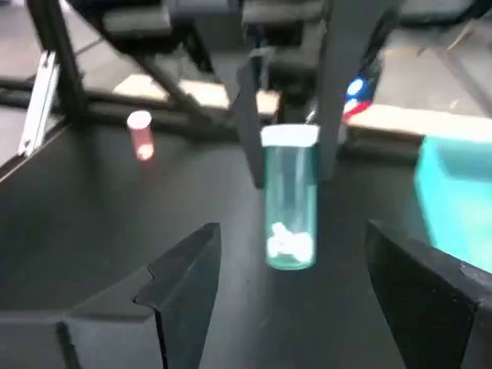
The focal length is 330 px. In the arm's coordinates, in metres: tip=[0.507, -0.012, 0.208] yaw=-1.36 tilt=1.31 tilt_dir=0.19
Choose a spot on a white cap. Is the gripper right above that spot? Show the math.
White cap: at (138, 121)
Spot straight below the gripper: below the image
Error right in the image ≈ -0.178 m
Error up in the image ≈ 0.337 m
Image right, in the arm's axes = (cos(yaw), sin(yaw)) = (cos(-1.36), sin(-1.36)) = (0.209, -0.978)
Image up, in the arm's axes = (-sin(yaw), cos(yaw)) = (0.978, 0.209)
Move = error right × image right + error up × image up = -0.178 × (0.209, -0.978) + 0.337 × (0.978, 0.209) = (0.292, 0.245) m
Target = tip + move = (0.507, -0.012) + (0.292, 0.245) = (0.799, 0.233) m
Distance to move = √(0.292² + 0.245²) = 0.381 m
Lined up (within 0.02 m)? 0.381 ≥ 0.02, so no
